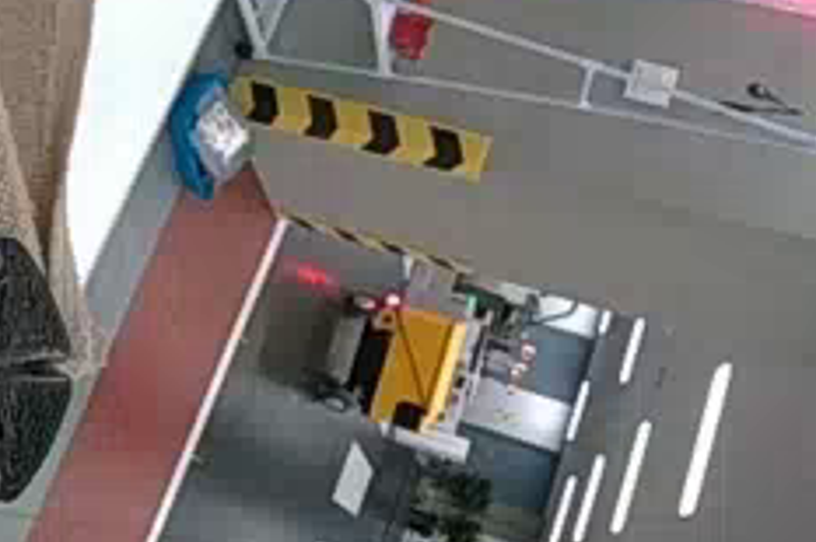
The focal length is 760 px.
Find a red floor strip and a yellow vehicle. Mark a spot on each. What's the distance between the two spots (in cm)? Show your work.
Red floor strip: at (92, 529), depth ≈ 245.5 cm
Yellow vehicle: at (397, 340), depth ≈ 462.2 cm
Difference across the image ≈ 137.4 cm
Depth difference = 462.2 − 245.5 = 216.7 cm
Straight-line distance = √(difference across the image² + depth difference²) = √(137.4² + 216.7²) = 256.6 cm
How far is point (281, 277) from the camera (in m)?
3.458
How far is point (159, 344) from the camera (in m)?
2.481
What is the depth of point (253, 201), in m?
2.844
